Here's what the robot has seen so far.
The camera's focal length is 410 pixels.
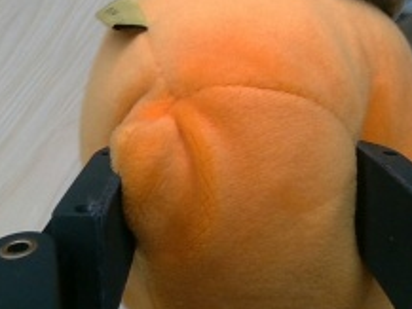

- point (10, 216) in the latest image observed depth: 21.5 cm.
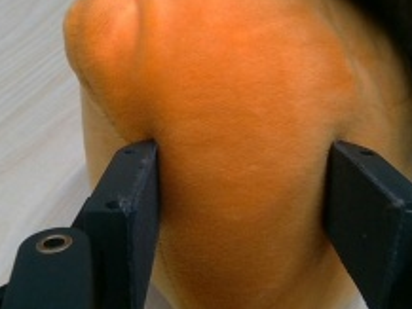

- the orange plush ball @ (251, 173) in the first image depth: 7.8 cm.
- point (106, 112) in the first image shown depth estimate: 9.3 cm.
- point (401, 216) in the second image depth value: 6.9 cm.
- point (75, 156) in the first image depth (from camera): 23.1 cm.
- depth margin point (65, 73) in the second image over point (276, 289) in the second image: 17.1 cm.
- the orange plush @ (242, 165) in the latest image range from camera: 8.9 cm.
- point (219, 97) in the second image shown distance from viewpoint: 8.9 cm.
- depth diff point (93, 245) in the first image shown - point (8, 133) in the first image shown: -18.6 cm.
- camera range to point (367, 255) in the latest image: 7.9 cm.
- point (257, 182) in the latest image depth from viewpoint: 8.9 cm.
